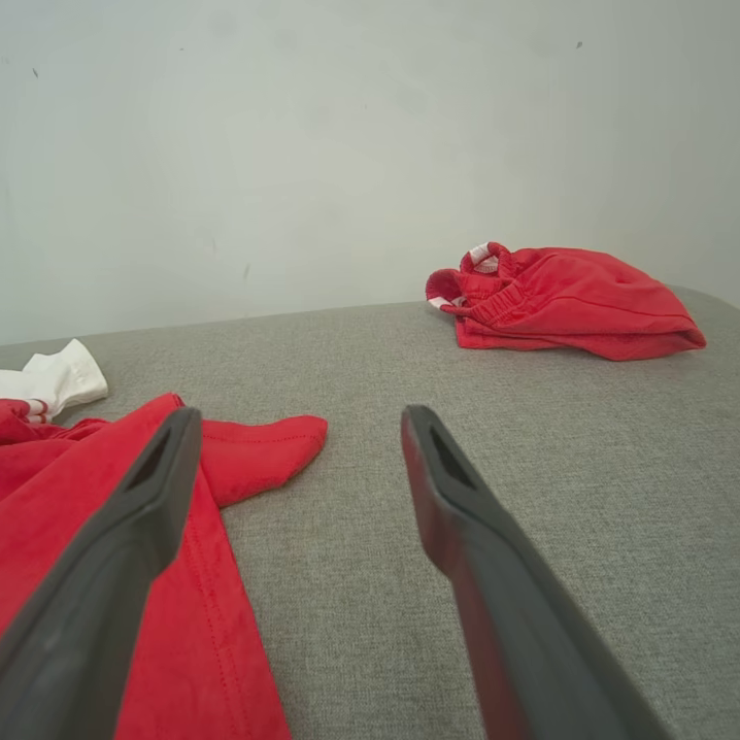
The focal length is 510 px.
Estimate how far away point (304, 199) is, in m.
0.56
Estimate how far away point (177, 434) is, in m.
0.10
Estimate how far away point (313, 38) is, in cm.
49.2
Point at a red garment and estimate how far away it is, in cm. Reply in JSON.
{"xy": [536, 298], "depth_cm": 35.0}
